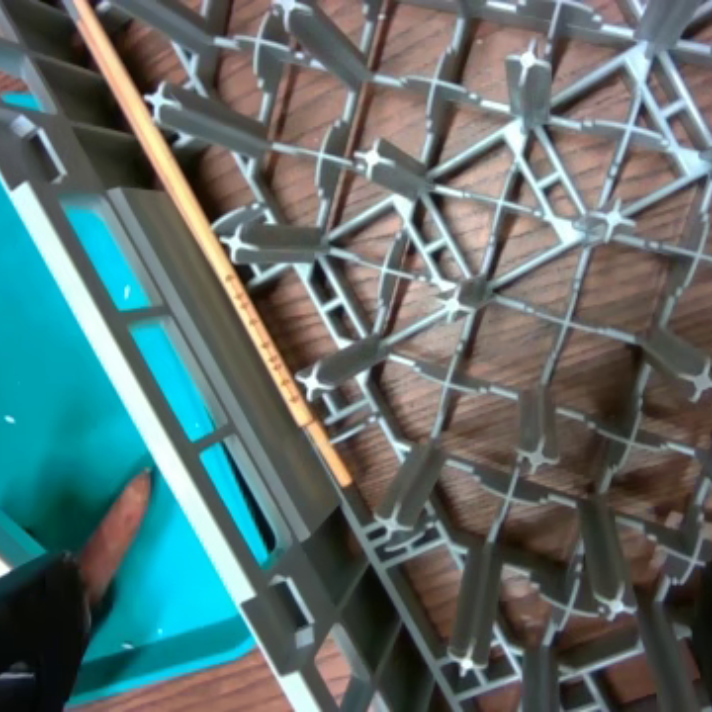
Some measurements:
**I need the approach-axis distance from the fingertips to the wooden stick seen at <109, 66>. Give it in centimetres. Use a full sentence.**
The gripper's remaining advance to be level with the wooden stick seen at <109, 66> is 23.5 cm.

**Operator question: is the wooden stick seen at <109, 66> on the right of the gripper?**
no

